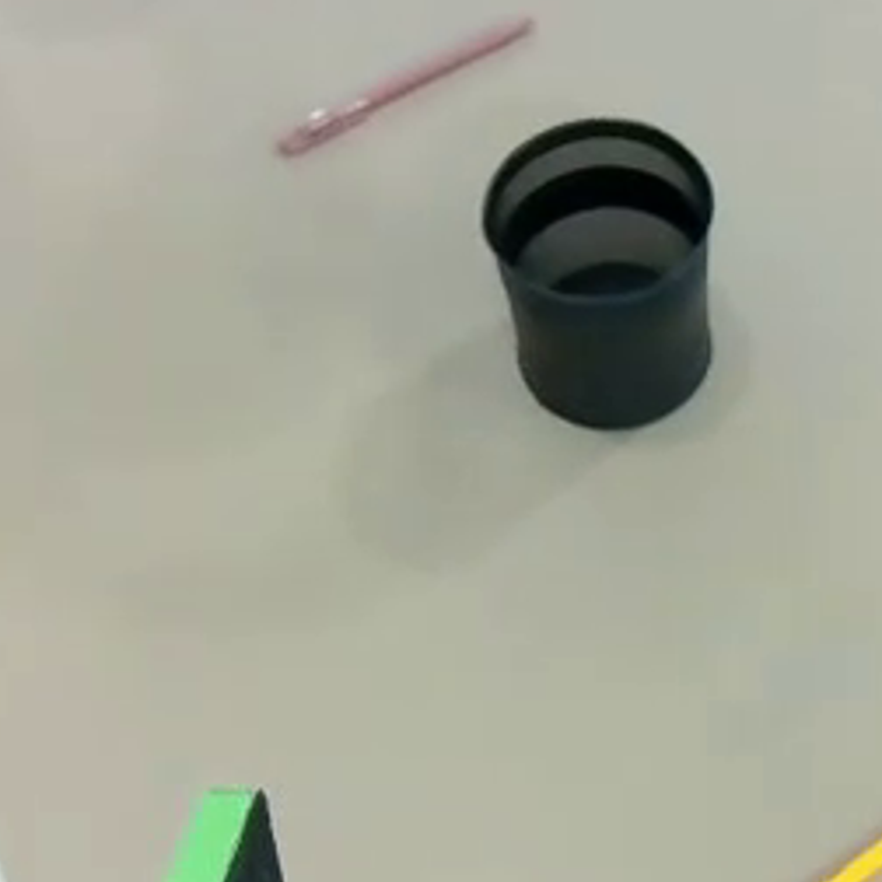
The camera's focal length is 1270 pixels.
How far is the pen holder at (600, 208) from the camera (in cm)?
50.3
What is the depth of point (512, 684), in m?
0.474
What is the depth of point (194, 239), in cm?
58.0
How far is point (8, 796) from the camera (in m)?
0.466
